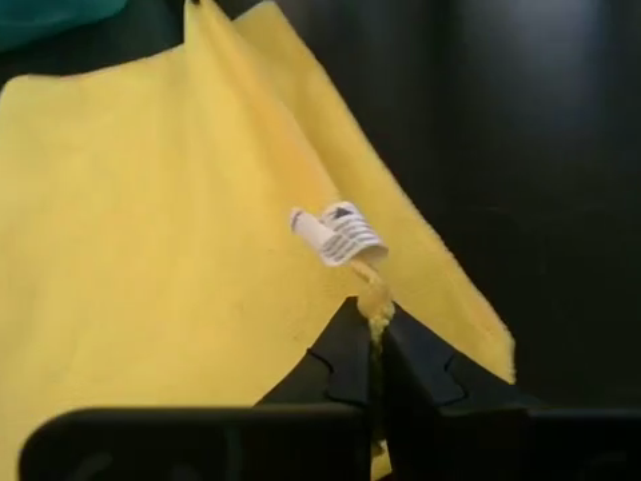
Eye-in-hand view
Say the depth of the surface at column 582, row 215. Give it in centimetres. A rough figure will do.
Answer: It's roughly 16 centimetres from the lens.
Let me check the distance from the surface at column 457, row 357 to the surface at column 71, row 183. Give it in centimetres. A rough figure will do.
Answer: Around 23 centimetres, point to point.
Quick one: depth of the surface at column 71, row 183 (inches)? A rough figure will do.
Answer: It's 9 inches away.
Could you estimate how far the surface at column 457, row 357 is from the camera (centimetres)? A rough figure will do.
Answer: Approximately 7 centimetres.
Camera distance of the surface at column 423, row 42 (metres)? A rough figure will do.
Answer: 0.26 metres from the camera.
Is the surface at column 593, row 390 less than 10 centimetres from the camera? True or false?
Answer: False
